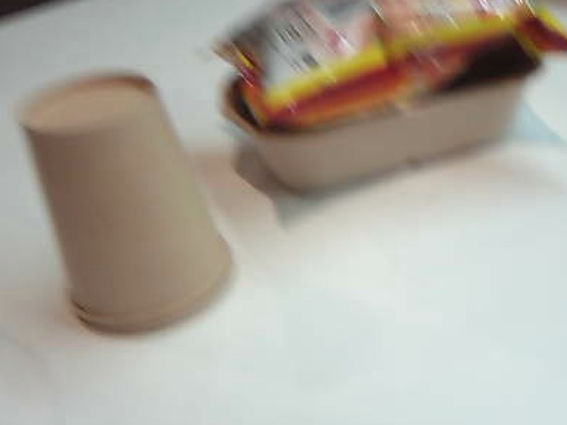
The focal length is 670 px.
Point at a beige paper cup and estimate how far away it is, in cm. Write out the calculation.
Location: (144, 252)
Edges: (93, 77), (163, 324)
Size in pixels = √((163 − 93)² + (324 − 77)²) = 257 px
True size ≈ 11.0 cm
Depth = focal length × true size / size in pixels = 670 × 11.0 / 257 = 28.7 cm
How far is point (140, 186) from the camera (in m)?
0.27
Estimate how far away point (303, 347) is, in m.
0.28
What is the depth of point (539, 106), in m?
0.44
